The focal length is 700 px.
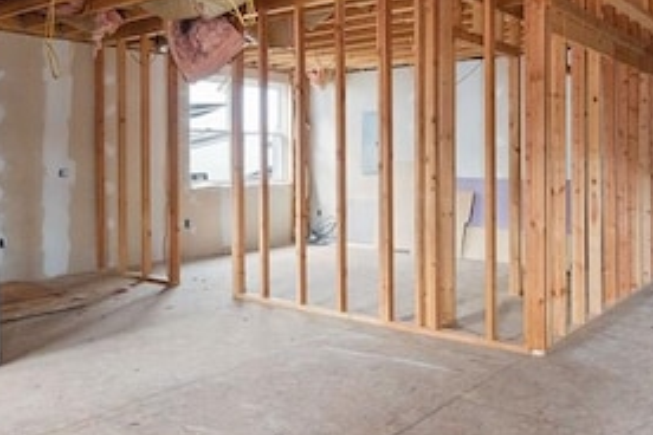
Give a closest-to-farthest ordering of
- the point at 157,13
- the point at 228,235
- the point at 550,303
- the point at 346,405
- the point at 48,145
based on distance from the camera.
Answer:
the point at 346,405
the point at 550,303
the point at 157,13
the point at 48,145
the point at 228,235

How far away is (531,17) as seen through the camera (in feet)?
13.0

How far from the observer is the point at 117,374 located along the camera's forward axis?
12.4ft

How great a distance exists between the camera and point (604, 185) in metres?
4.90

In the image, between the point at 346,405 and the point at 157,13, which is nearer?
the point at 346,405

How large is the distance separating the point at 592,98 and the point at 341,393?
2.62m

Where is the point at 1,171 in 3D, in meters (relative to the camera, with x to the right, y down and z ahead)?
(-2.79, -0.41, 5.89)

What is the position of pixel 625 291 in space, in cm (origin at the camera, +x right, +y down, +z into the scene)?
(231, 55, 557)

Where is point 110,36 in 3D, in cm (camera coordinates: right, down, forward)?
(-203, -171, 632)

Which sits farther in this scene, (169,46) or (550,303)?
(169,46)

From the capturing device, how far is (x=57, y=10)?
18.1ft

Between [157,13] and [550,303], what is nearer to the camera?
[550,303]

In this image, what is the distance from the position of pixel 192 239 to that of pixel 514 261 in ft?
12.6

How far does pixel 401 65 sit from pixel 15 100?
166 inches

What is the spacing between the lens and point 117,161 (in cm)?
660

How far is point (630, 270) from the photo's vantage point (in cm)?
563

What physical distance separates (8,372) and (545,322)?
299cm

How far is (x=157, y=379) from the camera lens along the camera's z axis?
372 centimetres

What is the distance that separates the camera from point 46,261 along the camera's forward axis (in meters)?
6.28

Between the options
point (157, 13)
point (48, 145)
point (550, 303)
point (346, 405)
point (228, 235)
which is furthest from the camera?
point (228, 235)

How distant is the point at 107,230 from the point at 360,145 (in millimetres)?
3454

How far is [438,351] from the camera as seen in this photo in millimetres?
4262

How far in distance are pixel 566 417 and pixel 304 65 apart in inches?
120
